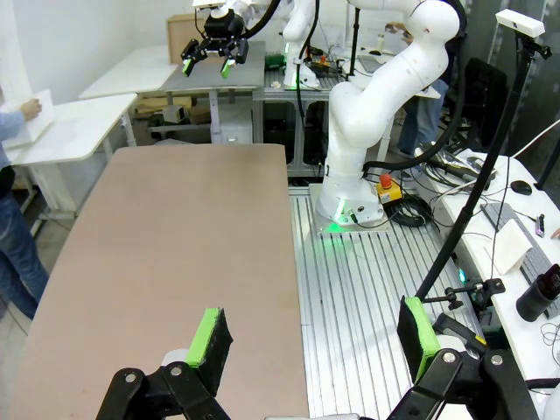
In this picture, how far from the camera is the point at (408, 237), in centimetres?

96.4 centimetres

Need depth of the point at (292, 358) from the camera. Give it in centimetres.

53.5 centimetres

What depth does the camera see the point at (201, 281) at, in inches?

25.6 inches

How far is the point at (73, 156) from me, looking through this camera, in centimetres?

100.5 centimetres

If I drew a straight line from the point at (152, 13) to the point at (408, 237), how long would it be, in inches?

126.1 inches

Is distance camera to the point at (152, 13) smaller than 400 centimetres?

yes

